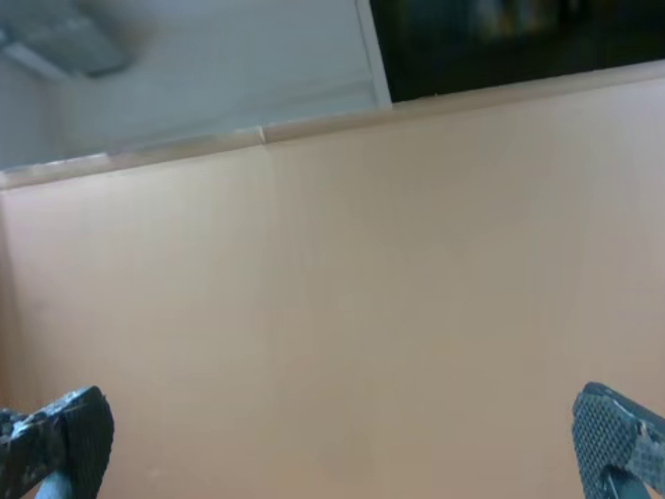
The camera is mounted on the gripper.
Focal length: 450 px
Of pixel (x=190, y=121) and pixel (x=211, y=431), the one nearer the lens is pixel (x=211, y=431).
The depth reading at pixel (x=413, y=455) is 76.3cm.
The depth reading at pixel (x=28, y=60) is 257.3cm.
